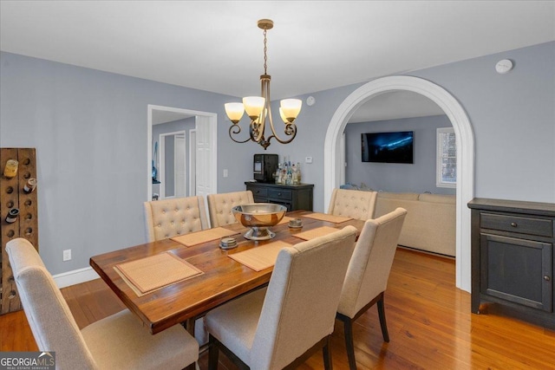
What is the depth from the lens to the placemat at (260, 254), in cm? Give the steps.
Edges: (236, 261), (292, 244)
Real span parallel to the image plane ≈ 33.8 cm
Apparent span = √((292 - 236)² + (261 - 244)²) = 59 px
Focal length ≈ 290 px
Depth = focal length × real span / apparent span = 290 × 33.8 / 59 = 166.1 cm
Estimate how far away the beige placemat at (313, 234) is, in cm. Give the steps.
Edges: (297, 237), (336, 228)
Real span parallel to the image plane ≈ 30.3 cm
Apparent span = √((336 - 297)² + (237 - 228)²) = 40 px
Depth = focal length × real span / apparent span = 290 × 30.3 / 40 = 219.7 cm
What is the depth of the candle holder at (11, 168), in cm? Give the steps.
Edges: (10, 159), (10, 178)
Real span parallel to the image plane ≈ 16.7 cm
Apparent span = 178 - 159 = 19 px
Depth = focal length × real span / apparent span = 290 × 16.7 / 19 = 254.9 cm
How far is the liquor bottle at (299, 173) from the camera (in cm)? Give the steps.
Edges: (299, 162), (299, 183)
Real span parallel to the image plane ≈ 31.7 cm
Apparent span = 183 - 162 = 21 px
Depth = focal length × real span / apparent span = 290 × 31.7 / 21 = 437.8 cm
